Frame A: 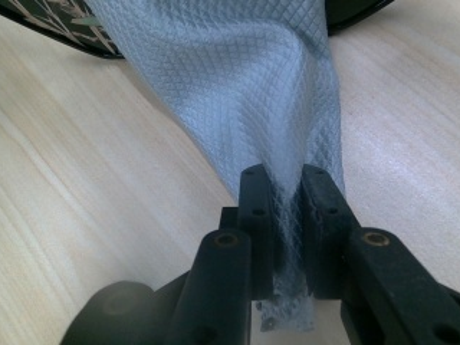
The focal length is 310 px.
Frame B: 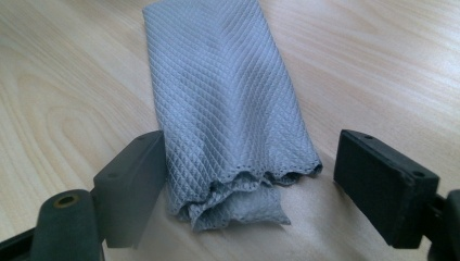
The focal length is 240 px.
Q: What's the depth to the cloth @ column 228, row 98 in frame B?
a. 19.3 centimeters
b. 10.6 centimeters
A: b.
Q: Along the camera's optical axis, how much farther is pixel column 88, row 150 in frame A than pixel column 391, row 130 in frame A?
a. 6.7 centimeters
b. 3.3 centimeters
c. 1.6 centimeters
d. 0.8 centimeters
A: b.
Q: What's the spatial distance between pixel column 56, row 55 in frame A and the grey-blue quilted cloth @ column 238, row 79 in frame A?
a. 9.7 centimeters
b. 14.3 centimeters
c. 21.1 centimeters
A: a.
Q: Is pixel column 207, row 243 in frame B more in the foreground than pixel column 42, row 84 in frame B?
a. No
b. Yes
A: b.
